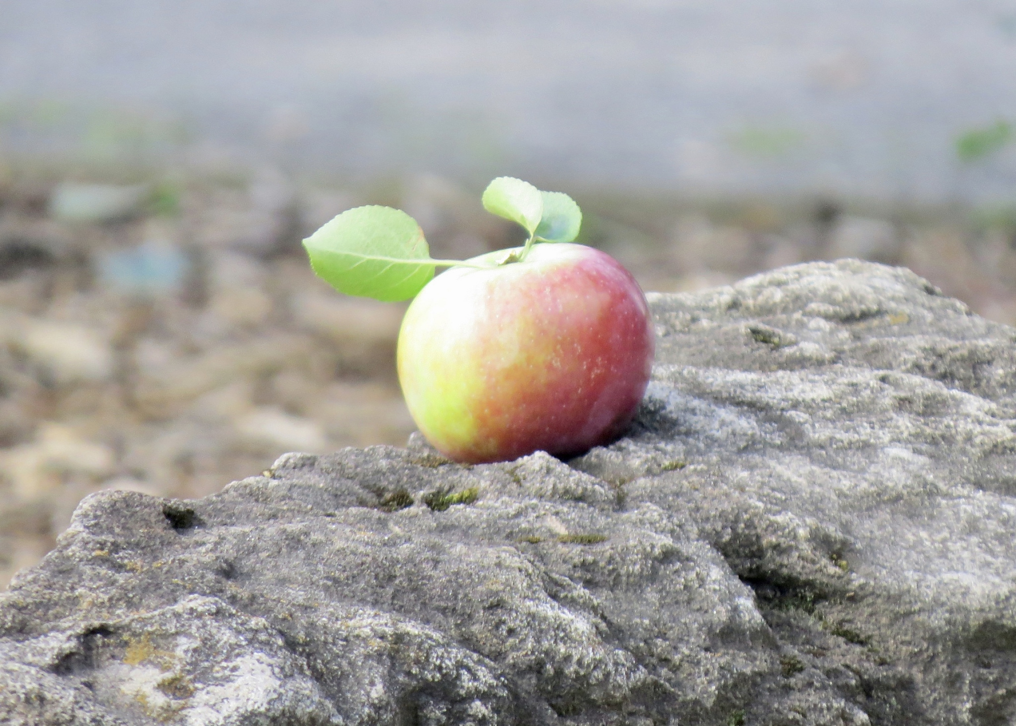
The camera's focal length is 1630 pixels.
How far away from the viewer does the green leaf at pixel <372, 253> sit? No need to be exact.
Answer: Its depth is about 19 in.
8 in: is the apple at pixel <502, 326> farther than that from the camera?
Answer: Yes
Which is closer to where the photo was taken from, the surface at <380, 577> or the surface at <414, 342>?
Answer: Should be the surface at <380, 577>.
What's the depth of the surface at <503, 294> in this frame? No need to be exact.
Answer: It's 19 in away.
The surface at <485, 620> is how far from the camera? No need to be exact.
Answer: Roughly 16 in from the viewpoint.
